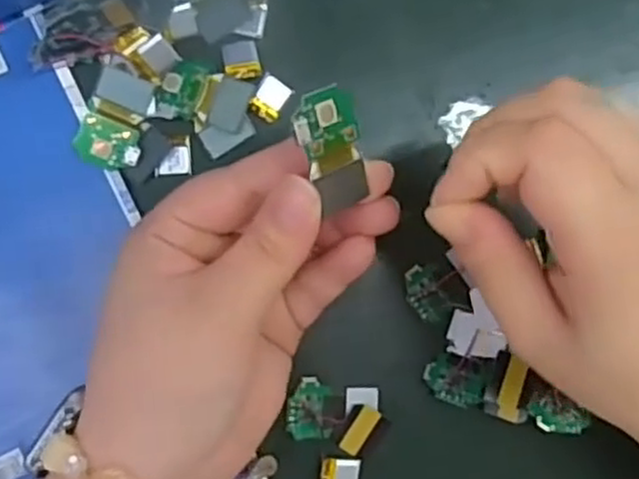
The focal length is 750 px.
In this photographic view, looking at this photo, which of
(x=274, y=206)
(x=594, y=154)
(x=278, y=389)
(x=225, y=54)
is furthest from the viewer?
(x=225, y=54)

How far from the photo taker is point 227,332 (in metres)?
0.23

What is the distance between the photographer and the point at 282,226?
0.23 metres

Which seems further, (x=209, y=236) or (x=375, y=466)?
(x=375, y=466)

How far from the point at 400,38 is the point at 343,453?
180mm

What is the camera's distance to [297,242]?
0.764 ft

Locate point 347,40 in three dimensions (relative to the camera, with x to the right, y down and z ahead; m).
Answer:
(0.012, -0.086, 0.322)

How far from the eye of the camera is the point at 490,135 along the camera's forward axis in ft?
0.69

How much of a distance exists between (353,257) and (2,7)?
175 mm

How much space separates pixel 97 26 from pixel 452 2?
0.15 m

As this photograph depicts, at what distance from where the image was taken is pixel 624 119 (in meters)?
0.22

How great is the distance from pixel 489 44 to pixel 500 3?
1.9cm

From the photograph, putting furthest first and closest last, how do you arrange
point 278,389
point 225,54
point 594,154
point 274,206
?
point 225,54, point 278,389, point 274,206, point 594,154

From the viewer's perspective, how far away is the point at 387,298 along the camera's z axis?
0.32 meters

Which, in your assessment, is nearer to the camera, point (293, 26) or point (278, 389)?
point (278, 389)

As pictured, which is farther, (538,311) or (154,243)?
(154,243)

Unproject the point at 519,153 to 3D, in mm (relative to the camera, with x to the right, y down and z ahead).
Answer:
(56, -24, 206)

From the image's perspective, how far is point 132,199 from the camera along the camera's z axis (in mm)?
309

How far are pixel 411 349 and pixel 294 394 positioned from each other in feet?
0.18

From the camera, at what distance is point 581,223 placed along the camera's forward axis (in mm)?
205

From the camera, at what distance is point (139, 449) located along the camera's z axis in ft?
0.78

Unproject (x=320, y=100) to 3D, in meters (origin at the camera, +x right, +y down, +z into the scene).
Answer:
(0.001, -0.043, 0.229)

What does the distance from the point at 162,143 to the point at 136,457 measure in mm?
130
